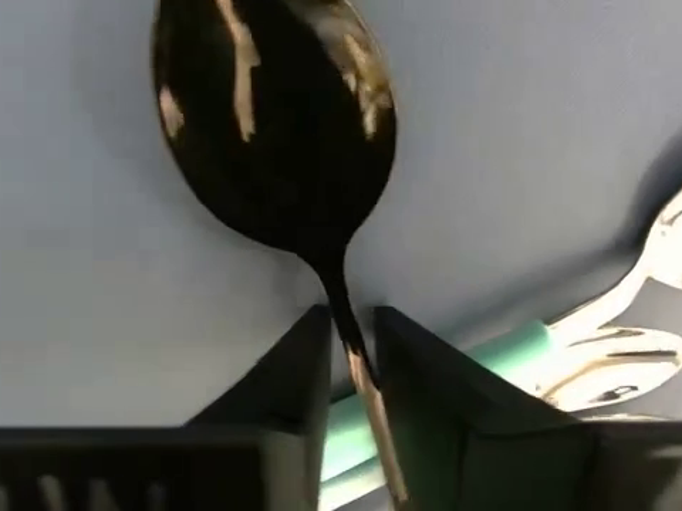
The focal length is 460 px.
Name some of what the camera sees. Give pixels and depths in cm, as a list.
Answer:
- dark all-metal spoon (277, 128): 7.9 cm

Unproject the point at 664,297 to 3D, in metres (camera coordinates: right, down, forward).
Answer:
(0.086, 0.011, 0.126)

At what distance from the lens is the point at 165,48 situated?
7.3cm

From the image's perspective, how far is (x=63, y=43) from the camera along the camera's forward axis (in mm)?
77

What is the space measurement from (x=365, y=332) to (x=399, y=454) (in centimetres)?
3.4

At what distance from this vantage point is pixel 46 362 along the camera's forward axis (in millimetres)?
113

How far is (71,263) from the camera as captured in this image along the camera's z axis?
9.9cm

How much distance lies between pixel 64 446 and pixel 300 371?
42mm

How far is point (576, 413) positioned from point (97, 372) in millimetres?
136

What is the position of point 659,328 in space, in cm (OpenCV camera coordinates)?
(9.0, 2.1, 13.4)

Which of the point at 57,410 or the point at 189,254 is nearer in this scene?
the point at 189,254

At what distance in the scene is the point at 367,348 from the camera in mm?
118

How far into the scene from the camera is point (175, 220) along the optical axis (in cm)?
9.7

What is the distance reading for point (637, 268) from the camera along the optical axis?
0.117 meters

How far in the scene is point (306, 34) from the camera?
73 millimetres

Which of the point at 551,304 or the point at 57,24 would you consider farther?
the point at 551,304

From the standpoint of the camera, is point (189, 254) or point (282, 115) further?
point (189, 254)
